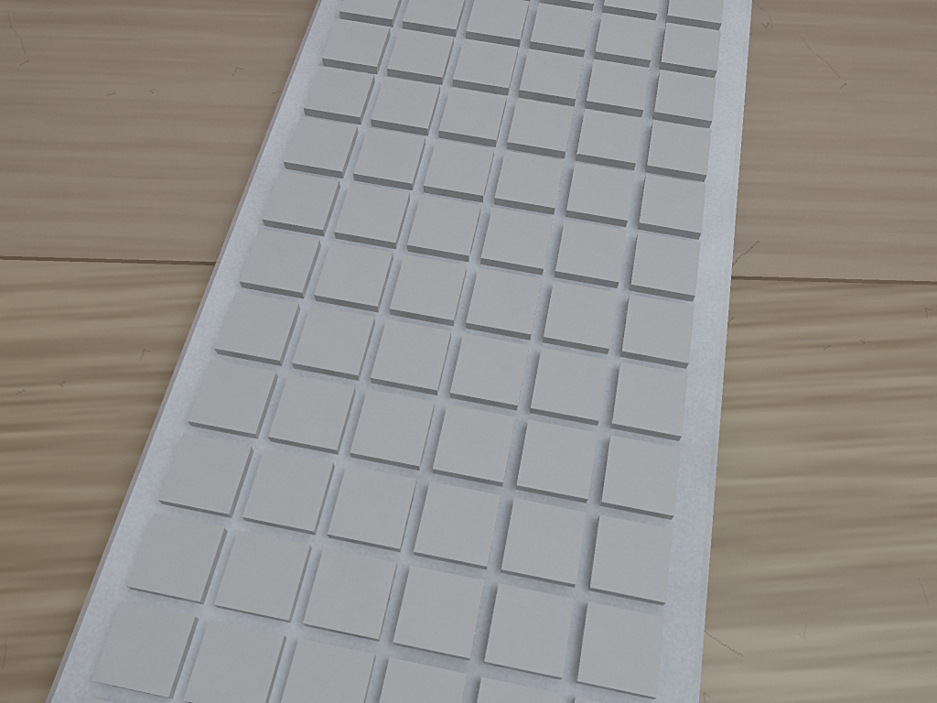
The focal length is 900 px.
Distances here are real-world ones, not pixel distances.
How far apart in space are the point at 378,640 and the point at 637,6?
7.65 inches

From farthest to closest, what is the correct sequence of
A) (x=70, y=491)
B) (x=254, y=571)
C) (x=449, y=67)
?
(x=449, y=67)
(x=70, y=491)
(x=254, y=571)

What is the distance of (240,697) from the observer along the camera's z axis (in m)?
0.178

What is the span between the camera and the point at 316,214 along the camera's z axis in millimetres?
231

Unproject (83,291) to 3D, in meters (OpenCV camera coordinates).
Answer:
(-0.103, -0.016, 0.241)

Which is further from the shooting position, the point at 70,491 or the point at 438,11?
the point at 438,11

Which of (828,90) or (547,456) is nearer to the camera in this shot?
(547,456)

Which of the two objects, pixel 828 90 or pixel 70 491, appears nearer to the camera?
pixel 70 491

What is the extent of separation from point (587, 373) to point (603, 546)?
0.135ft

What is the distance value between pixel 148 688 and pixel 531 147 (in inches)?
6.30

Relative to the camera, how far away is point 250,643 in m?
0.182

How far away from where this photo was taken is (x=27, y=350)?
0.233 m

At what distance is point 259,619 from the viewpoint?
0.188 meters

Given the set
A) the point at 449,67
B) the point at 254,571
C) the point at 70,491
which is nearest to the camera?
the point at 254,571

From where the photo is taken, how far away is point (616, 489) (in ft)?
0.652

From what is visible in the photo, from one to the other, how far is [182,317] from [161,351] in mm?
11

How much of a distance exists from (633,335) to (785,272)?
0.058 metres

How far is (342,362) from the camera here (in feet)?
0.695

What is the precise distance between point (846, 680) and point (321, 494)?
12.3 cm

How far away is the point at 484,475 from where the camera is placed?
0.200 meters

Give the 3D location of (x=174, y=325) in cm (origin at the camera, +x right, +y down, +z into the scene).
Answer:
(-7.8, -0.7, 23.7)

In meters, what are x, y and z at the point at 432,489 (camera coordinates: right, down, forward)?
(-0.008, 0.030, 0.198)

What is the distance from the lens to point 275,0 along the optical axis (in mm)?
289
